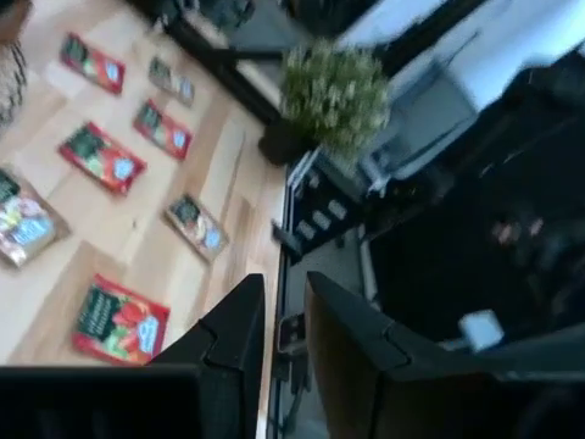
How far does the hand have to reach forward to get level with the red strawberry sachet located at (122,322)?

around 17.9 cm

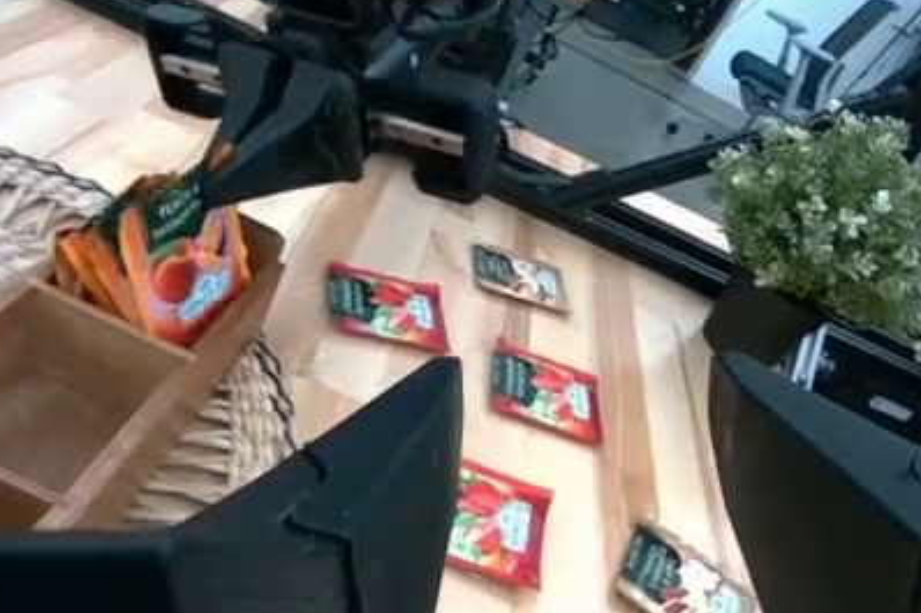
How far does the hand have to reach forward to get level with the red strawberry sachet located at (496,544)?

around 19.2 cm

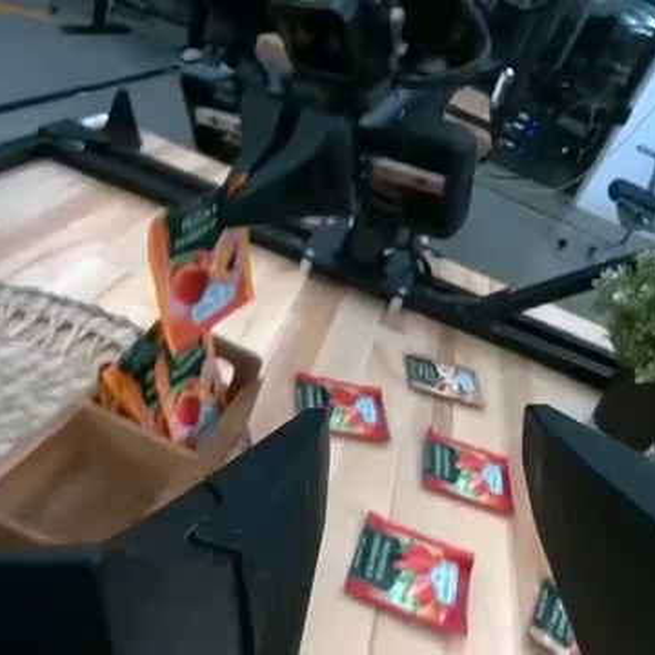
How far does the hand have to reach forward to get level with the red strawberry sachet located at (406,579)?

around 19.0 cm

